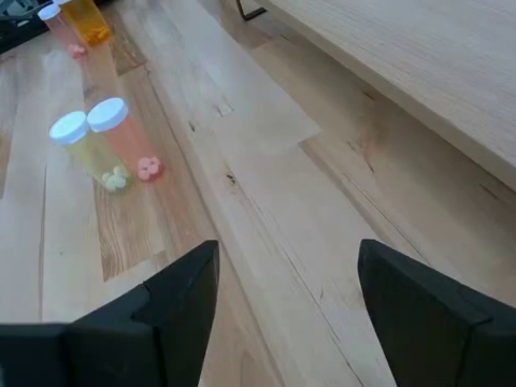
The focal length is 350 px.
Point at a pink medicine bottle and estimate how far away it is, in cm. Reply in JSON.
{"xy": [110, 119], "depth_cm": 22.3}
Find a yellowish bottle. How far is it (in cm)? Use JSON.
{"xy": [84, 143], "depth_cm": 23.7}
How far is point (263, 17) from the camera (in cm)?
38.6
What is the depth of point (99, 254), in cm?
23.8
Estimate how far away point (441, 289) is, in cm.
7.1
